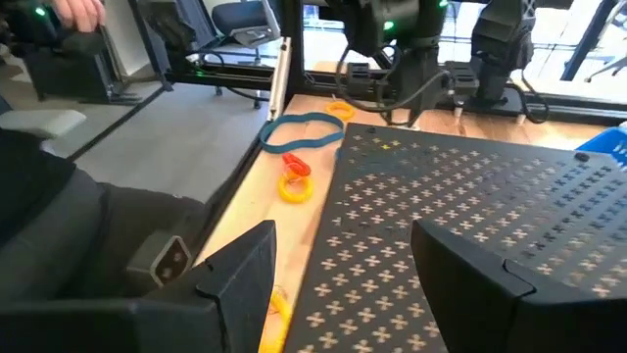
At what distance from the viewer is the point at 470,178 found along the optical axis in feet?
0.774

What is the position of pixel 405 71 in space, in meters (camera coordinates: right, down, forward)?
(0.108, -0.133, 0.401)

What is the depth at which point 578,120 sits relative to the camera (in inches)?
21.69

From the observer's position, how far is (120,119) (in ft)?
7.063

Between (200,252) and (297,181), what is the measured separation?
0.496ft

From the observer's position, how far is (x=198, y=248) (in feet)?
1.133

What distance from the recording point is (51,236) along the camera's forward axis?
486 mm

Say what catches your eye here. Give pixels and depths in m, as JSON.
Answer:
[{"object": "tray", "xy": [470, 216], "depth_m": 0.208}]

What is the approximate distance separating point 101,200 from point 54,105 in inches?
93.82

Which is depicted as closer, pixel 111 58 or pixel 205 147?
pixel 205 147

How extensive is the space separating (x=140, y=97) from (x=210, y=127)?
77.3 cm

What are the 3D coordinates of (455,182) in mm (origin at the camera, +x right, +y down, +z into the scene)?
(99, 5, 232)

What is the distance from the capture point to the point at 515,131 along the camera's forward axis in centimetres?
53.2

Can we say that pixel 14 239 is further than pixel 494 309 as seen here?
Yes

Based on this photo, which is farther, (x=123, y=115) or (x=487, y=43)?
(x=123, y=115)

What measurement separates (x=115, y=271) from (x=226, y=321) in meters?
0.625

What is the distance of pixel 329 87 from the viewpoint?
0.606 meters

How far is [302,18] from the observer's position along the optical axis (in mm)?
545
